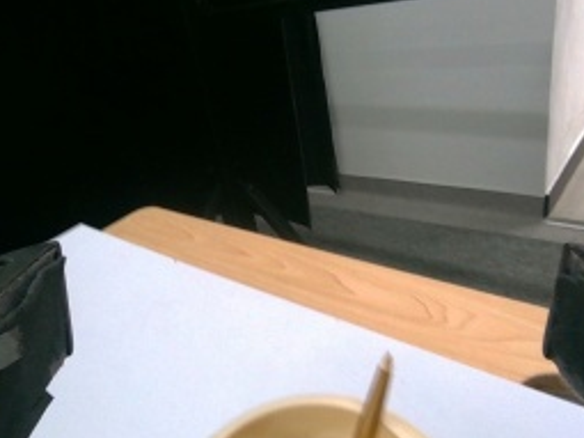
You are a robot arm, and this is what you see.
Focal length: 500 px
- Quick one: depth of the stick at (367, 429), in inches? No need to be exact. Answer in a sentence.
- The stick at (367, 429) lies at roughly 7 inches from the camera.
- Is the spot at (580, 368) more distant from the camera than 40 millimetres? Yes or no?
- yes
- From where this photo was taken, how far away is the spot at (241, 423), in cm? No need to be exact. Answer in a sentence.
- In camera coordinates, the spot at (241, 423) has a depth of 19 centimetres.
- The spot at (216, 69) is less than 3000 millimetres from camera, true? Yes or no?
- yes
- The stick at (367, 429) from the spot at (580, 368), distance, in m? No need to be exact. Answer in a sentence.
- The direct distance between the stick at (367, 429) and the spot at (580, 368) works out to 0.11 metres.
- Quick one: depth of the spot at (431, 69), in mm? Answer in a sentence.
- From the viewpoint of this photo, the spot at (431, 69) is 1573 millimetres away.
